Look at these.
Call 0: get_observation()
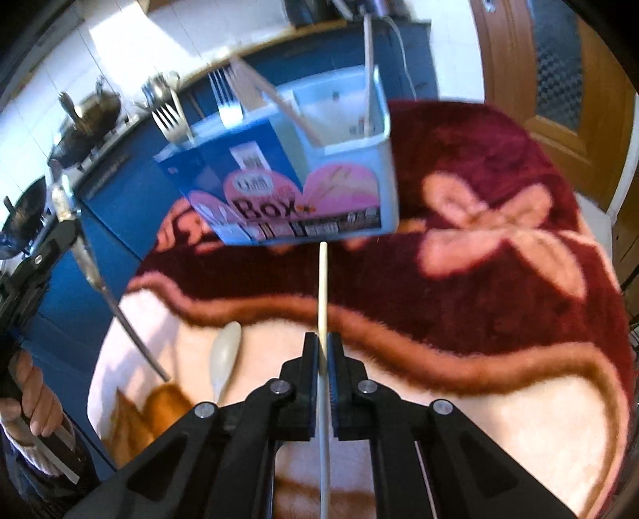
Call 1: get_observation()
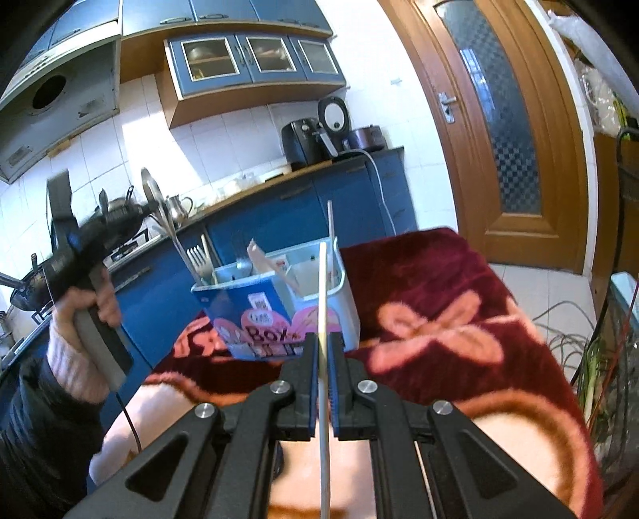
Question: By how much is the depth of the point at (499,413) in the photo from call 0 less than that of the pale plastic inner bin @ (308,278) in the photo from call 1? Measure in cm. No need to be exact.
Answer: 21 cm

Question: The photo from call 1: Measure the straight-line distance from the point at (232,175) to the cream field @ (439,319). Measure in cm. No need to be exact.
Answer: around 126 cm

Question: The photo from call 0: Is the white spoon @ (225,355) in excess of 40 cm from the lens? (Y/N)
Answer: N

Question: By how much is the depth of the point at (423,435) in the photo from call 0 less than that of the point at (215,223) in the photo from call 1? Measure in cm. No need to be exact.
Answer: 64 cm

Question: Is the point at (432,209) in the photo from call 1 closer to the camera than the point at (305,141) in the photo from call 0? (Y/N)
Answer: N

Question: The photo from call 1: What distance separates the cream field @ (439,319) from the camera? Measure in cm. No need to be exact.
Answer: around 28 cm

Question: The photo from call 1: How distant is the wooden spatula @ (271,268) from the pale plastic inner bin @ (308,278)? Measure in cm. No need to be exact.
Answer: around 7 cm

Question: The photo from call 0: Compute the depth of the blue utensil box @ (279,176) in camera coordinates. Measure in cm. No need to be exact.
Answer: around 15 cm

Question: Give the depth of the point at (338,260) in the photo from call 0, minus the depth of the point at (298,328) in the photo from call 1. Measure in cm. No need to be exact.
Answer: -8 cm

